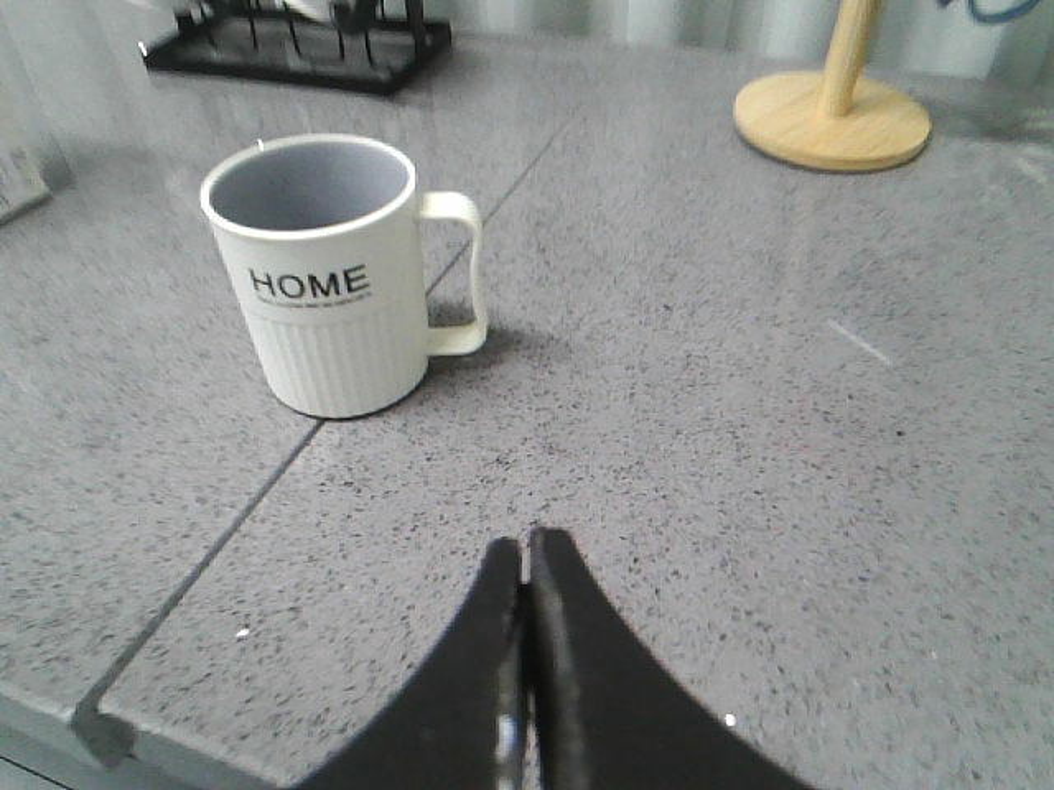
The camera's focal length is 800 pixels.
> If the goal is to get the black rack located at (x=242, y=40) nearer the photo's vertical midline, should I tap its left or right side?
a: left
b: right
a: left
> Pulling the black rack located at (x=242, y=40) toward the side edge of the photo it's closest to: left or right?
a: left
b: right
a: left
